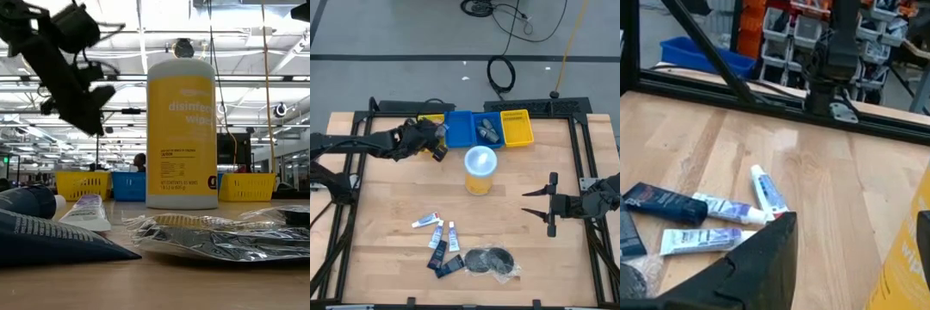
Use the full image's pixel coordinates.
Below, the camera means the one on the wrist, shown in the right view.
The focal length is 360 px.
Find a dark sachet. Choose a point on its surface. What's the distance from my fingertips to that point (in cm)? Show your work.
Where the fingertips would meet: pixel (857, 225), depth ≈ 10.9 cm
Dark sachet: pixel (665, 198), depth ≈ 41.0 cm
Ahead = object depth - fingertip depth = 41.0 - 10.9 = 30.1 cm
Right of the fingertips ≈ -19.0 cm
Down from the fingertips ≈ 2.1 cm
Total distance = sqrt(ahead^2 + right^2 + down^2) = sqrt(30.1^2 + (-19.0)^2 + 2.1^2) = 35.7 cm
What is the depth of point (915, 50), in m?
2.208
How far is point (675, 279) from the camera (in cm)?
34.6
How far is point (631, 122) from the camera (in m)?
0.568
